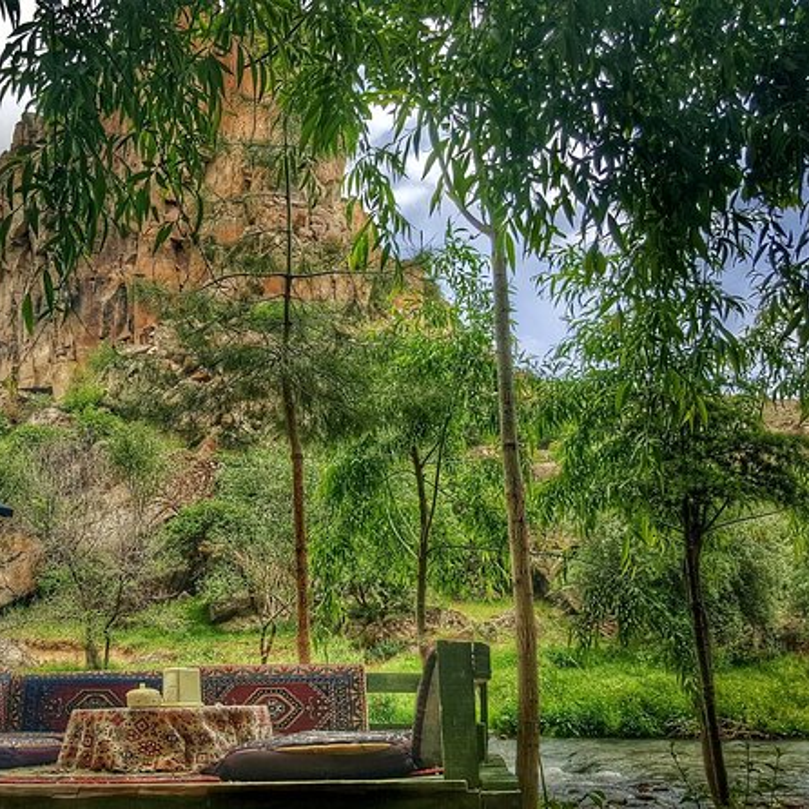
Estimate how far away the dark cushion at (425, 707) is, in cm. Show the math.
Endpoints: (429, 649), (434, 768)
Real span ≈ 38.3 cm
Span in the image = √((434 − 429)² + (768 − 649)²) = 119 px
Focal length ≈ 1130 px
Depth = focal length × real span / span in the image = 1130 × 38.3 / 119 = 363.7 cm
